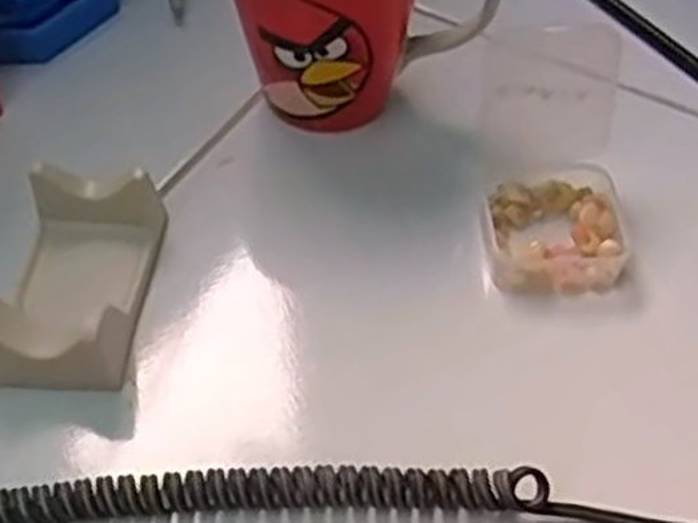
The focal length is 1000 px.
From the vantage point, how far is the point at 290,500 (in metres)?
0.326

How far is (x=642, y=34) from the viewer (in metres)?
0.498

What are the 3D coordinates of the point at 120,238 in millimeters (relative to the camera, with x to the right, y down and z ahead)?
(-89, -8, 403)

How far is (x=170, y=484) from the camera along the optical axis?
32.6 cm

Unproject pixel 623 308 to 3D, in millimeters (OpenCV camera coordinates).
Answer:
(109, 19, 390)

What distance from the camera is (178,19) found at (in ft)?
1.659

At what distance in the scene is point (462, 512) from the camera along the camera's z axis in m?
0.329

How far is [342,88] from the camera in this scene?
42.9cm

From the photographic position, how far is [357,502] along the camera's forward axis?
32.9 cm

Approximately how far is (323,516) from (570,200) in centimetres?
17.4

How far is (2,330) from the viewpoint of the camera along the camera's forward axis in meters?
0.344

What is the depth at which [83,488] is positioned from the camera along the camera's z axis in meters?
0.321

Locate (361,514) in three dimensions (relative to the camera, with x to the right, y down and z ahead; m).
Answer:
(0.004, 0.085, 0.328)
